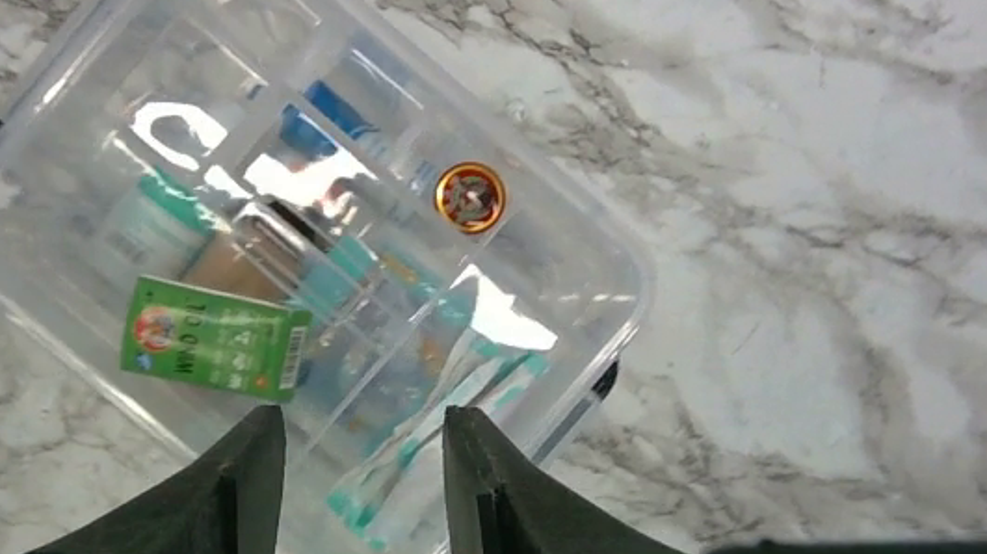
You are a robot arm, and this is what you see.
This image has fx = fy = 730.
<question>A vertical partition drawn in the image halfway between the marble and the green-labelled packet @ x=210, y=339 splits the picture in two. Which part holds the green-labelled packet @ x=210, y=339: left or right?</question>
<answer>left</answer>
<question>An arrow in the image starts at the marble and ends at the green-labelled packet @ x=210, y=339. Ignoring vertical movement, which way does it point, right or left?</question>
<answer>left</answer>
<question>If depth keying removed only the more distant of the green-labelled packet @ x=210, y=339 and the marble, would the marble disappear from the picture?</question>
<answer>yes</answer>
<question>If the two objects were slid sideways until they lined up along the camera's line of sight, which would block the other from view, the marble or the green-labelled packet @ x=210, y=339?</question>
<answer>the green-labelled packet</answer>
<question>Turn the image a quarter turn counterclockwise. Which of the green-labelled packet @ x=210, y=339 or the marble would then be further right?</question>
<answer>the green-labelled packet</answer>
